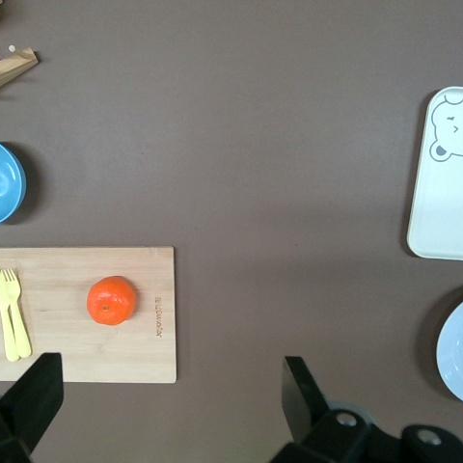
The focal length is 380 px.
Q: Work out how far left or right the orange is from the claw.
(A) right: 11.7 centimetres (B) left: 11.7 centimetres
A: B
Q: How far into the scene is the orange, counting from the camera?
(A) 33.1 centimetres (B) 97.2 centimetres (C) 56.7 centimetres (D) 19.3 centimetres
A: C
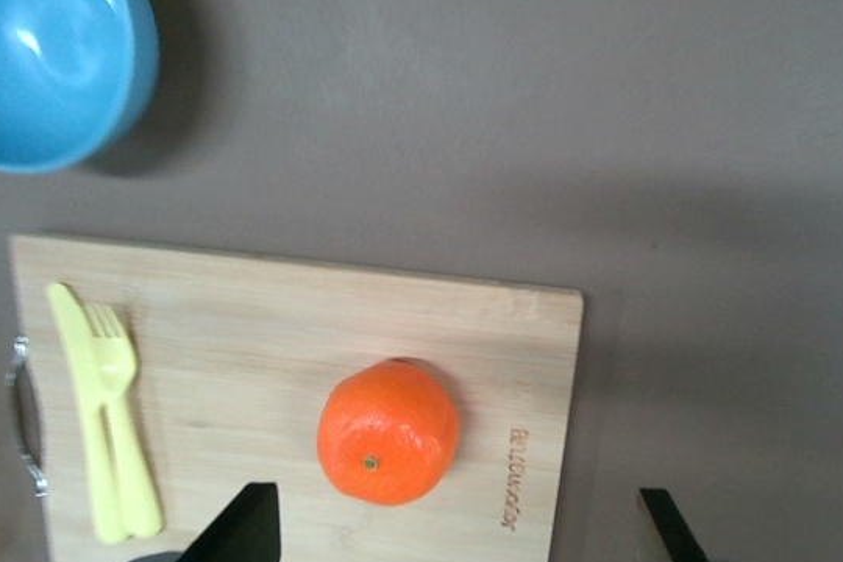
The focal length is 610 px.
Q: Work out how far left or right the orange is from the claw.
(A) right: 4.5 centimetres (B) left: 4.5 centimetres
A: B
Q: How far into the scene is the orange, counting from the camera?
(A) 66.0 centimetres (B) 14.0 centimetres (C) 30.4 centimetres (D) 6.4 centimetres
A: C
